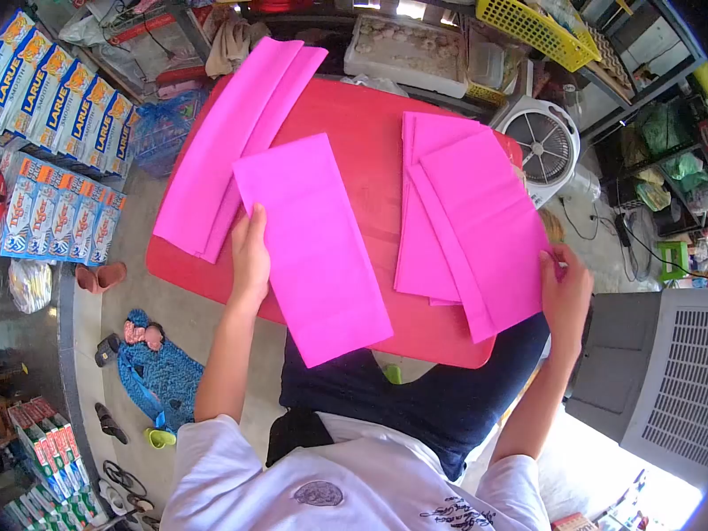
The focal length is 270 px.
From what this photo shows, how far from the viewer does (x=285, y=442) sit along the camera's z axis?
1.458ft

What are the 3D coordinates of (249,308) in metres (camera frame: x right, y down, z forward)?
(-0.137, 0.057, 0.339)

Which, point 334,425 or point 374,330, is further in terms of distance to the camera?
point 334,425

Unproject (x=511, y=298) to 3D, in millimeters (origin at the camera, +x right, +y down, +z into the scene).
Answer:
(230, 47, 347)

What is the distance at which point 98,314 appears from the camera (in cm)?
78.9

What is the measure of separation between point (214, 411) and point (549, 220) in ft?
3.928

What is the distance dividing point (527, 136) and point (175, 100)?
48.38 inches

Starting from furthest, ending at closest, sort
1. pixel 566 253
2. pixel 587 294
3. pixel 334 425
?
pixel 334 425 > pixel 566 253 > pixel 587 294

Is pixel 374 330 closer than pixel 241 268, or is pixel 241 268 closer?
pixel 241 268

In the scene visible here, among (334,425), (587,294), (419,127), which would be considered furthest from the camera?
(334,425)

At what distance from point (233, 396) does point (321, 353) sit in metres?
0.152

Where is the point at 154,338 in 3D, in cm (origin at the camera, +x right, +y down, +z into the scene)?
(-75.6, 27.7, 80.6)

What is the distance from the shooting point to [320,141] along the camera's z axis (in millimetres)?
350

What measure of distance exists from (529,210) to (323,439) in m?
0.522

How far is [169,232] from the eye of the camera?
1.233ft

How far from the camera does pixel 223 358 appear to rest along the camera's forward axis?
32.7cm

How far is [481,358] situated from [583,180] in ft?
3.628

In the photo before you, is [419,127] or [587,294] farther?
[419,127]

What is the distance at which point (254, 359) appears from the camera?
0.877 m

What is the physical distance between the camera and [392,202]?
0.433m

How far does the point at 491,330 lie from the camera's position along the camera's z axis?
35.7 centimetres

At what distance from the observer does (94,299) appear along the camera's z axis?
797mm

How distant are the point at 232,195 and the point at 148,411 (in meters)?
1.024
